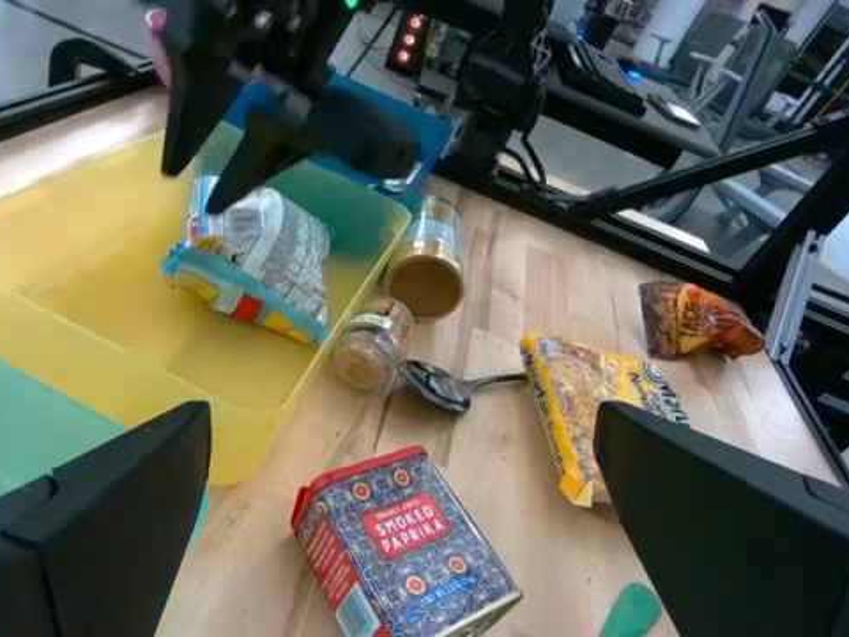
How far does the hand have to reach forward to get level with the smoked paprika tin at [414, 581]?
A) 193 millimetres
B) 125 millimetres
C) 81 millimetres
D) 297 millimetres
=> C
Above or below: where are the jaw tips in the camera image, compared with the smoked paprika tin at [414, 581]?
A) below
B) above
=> B
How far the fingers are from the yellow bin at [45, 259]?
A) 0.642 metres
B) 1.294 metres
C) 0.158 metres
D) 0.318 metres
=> D
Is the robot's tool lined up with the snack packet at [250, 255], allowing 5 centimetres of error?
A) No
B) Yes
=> A
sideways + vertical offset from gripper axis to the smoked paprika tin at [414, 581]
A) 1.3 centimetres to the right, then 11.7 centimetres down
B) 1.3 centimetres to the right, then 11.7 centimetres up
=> A
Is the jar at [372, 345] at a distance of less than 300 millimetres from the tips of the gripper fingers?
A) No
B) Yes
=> B
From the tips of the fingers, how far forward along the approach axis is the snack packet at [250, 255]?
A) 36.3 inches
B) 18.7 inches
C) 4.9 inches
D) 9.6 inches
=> D
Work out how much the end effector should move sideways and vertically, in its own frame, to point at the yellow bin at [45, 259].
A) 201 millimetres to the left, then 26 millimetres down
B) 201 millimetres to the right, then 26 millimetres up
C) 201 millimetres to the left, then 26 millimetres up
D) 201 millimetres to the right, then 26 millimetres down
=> A
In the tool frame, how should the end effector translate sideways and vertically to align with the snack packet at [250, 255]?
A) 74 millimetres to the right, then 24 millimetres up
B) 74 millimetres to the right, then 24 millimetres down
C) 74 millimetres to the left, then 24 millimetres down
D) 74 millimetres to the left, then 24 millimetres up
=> C
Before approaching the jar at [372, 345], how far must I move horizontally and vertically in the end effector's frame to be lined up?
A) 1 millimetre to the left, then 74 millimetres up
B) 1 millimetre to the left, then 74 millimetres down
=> B
